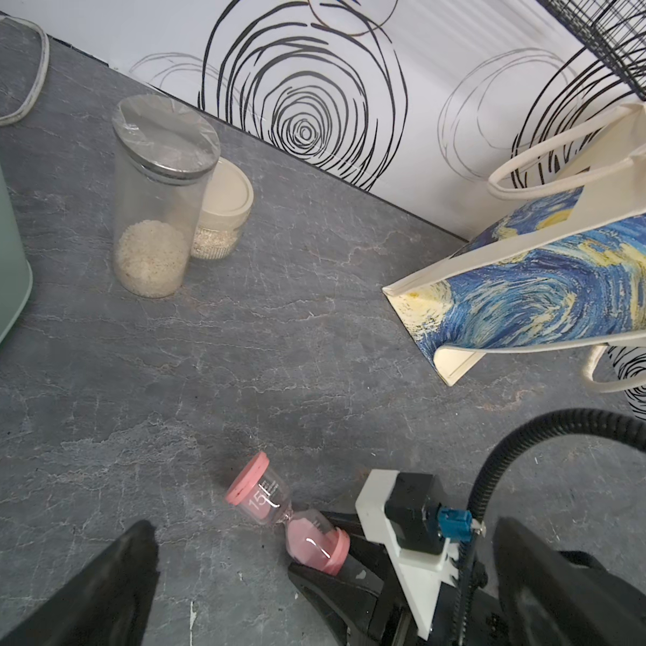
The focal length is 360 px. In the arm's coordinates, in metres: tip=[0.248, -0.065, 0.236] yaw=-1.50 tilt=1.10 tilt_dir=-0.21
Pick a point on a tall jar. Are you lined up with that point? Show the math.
Tall jar: pixel (167, 142)
Where the gripper would land, going straight down: (177, 554)
Gap right in the image: about -0.074 m
Gap up in the image: about 0.222 m
Image right, in the arm's axes = (cos(yaw), sin(yaw)) = (cos(-1.50), sin(-1.50)) = (0.071, -0.997)
Image up, in the arm's axes = (-sin(yaw), cos(yaw)) = (0.997, 0.071)
Move = gap right * image right + gap up * image up = -0.074 * (0.071, -0.997) + 0.222 * (0.997, 0.071) = (0.216, 0.090) m
Target = tip + move = (0.248, -0.065) + (0.216, 0.090) = (0.464, 0.025) m
Length of the move = sqrt(0.216^2 + 0.090^2) = 0.234 m
Lined up (within 0.02 m)? 0.234 >= 0.02, so no
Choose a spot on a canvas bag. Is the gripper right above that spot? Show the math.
Canvas bag: pixel (591, 270)
Where the gripper would land, going straight down: (177, 554)
Gap right in the image: about 0.329 m
Gap up in the image: about 0.234 m
Image right, in the arm's axes = (cos(yaw), sin(yaw)) = (cos(-1.50), sin(-1.50)) = (0.071, -0.997)
Image up, in the arm's axes = (-sin(yaw), cos(yaw)) = (0.997, 0.071)
Move = gap right * image right + gap up * image up = 0.329 * (0.071, -0.997) + 0.234 * (0.997, 0.071) = (0.257, -0.311) m
Target = tip + move = (0.248, -0.065) + (0.257, -0.311) = (0.505, -0.376) m
Length of the move = sqrt(0.257^2 + (-0.311)^2) = 0.403 m
Lined up (within 0.02 m)? 0.403 >= 0.02, so no
